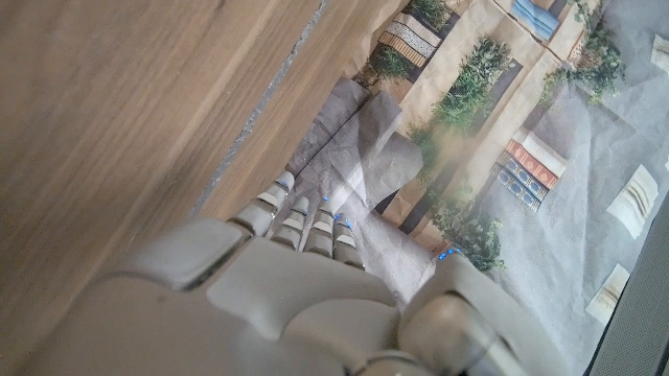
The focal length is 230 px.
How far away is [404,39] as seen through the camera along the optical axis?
1.769 ft

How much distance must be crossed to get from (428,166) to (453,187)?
2.76 inches

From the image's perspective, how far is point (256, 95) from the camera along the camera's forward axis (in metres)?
0.245

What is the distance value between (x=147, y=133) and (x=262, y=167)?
23.7 cm

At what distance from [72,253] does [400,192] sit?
496 mm

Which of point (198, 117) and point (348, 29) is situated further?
point (348, 29)

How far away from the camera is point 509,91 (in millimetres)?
548

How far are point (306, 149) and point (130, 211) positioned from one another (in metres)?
0.383

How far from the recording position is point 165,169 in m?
0.180

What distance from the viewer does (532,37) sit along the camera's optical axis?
54.8 cm

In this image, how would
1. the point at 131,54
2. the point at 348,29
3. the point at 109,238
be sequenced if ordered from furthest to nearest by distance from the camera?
the point at 348,29
the point at 109,238
the point at 131,54

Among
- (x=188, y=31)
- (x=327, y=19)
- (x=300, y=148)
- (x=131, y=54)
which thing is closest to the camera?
(x=131, y=54)

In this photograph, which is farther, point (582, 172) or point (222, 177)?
point (582, 172)

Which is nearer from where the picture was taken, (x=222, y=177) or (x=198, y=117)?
(x=198, y=117)

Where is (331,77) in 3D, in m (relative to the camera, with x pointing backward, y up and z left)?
(-0.476, 0.223, 0.013)

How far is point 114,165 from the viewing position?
0.139 metres

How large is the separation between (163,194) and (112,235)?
0.137 ft

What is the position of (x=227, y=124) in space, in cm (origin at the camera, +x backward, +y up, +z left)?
(-22.4, 6.4, 10.7)

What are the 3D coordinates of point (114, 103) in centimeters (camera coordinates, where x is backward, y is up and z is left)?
(-12.0, 4.4, 11.5)

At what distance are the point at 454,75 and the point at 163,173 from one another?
1.937ft

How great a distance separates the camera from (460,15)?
0.552m

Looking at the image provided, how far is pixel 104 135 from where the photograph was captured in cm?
12.4

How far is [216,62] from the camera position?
0.557ft
